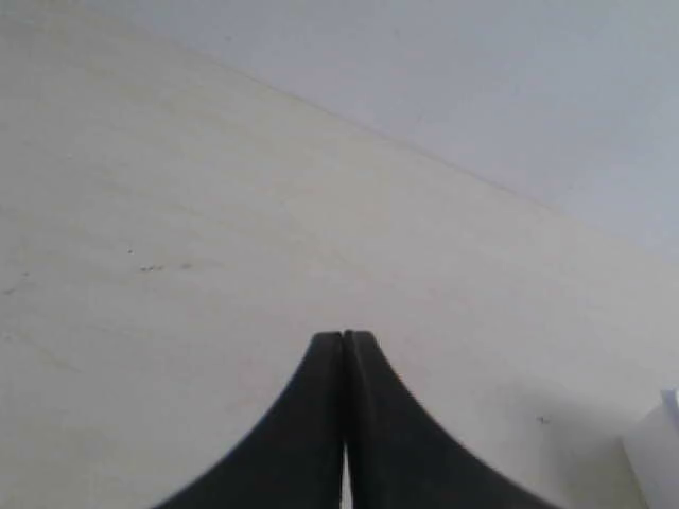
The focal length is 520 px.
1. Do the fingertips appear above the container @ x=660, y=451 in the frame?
Yes.
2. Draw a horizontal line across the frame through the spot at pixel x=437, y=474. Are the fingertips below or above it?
In the frame, the fingertips are above the spot at pixel x=437, y=474.
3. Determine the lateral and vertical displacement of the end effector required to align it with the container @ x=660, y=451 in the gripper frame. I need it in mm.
You'd move 245 mm right and 227 mm down.
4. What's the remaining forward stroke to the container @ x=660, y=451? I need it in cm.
About 21.7 cm.
